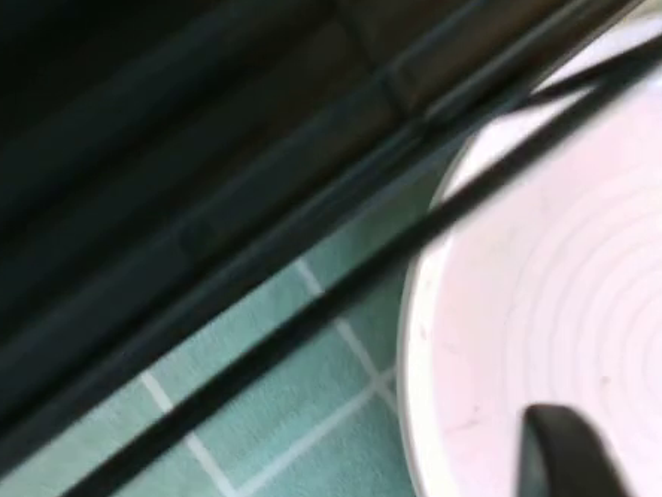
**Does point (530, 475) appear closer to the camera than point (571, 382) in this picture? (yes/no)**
Yes

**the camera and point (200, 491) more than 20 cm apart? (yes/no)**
Yes

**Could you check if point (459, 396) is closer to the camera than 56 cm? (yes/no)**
Yes

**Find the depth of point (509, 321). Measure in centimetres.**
Depth: 27.4 cm.

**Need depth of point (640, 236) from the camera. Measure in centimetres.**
Looks like 29.1 cm.

